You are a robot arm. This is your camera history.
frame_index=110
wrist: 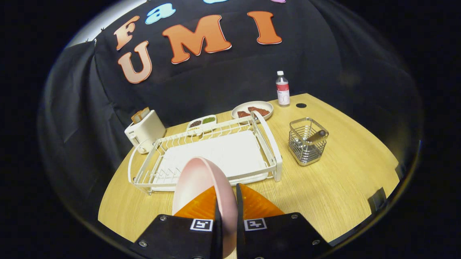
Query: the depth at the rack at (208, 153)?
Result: 436 millimetres
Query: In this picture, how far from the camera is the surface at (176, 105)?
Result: 795 millimetres
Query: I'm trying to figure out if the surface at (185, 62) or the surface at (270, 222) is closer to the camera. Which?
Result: the surface at (270, 222)
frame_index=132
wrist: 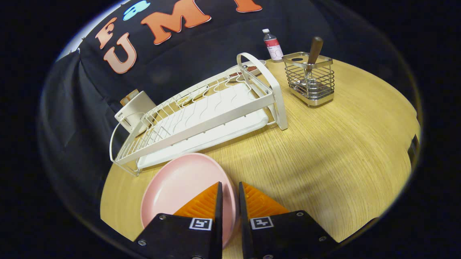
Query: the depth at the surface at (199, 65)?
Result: 646 millimetres
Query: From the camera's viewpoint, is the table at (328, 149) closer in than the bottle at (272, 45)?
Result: yes
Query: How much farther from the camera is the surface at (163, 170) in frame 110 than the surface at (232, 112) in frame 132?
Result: 225 millimetres
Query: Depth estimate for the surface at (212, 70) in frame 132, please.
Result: 670 millimetres
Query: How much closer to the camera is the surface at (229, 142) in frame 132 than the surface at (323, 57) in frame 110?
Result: 328 millimetres
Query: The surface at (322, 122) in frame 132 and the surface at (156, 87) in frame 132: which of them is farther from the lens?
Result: the surface at (156, 87) in frame 132
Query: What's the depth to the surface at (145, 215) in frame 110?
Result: 233 millimetres
